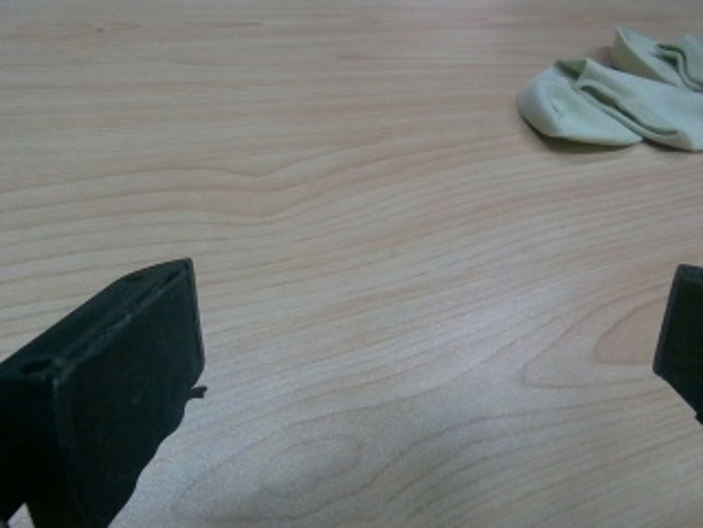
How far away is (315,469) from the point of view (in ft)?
0.390

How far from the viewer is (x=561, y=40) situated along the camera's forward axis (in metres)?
0.350

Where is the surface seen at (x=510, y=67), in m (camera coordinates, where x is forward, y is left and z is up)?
(0.306, -0.105, 0.129)

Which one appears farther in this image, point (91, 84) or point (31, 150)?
point (91, 84)

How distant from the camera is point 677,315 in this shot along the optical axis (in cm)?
8.3

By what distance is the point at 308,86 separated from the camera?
0.854 ft

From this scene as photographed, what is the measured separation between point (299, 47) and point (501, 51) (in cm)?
13.9

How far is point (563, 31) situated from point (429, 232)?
11.15 inches

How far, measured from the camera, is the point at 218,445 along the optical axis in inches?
4.78

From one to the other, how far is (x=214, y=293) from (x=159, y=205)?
0.164 feet

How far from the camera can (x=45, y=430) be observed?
57 mm

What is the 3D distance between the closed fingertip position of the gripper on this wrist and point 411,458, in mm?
44

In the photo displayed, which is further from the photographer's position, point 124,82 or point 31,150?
point 124,82

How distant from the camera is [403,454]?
12.3cm

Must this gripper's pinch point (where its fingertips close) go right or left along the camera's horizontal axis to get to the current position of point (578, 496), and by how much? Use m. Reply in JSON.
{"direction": "right", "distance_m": 0.041}

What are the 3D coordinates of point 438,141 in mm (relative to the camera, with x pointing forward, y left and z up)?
(232, -43, 60)

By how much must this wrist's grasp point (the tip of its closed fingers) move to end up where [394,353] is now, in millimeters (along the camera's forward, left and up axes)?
(32, 4, -19)

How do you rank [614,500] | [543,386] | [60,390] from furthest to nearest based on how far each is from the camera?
1. [543,386]
2. [614,500]
3. [60,390]

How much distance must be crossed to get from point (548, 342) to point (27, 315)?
15.9cm

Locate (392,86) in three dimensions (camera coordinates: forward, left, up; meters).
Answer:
(0.270, -0.024, 0.100)

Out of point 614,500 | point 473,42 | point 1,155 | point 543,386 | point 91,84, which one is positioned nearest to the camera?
point 614,500

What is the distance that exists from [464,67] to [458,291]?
0.194 m

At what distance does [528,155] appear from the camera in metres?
0.231

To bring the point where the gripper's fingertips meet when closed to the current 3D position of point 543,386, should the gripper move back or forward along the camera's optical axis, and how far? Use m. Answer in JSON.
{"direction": "forward", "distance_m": 0.027}

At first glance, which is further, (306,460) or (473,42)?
(473,42)

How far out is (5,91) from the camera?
0.230 meters

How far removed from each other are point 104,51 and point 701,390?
0.305 metres
